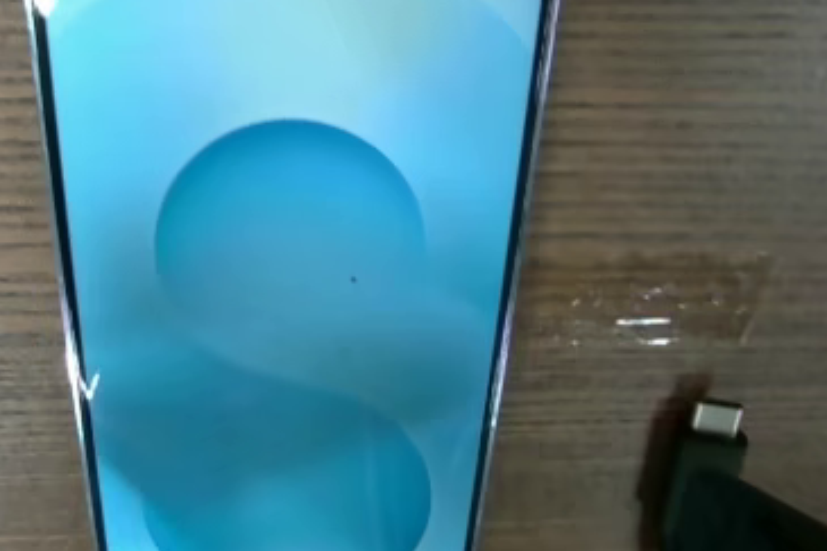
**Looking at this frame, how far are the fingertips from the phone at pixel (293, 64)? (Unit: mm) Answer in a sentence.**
It's 61 mm.

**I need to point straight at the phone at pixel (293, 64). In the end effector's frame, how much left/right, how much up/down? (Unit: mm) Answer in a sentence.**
Move 3 mm left and 50 mm up.

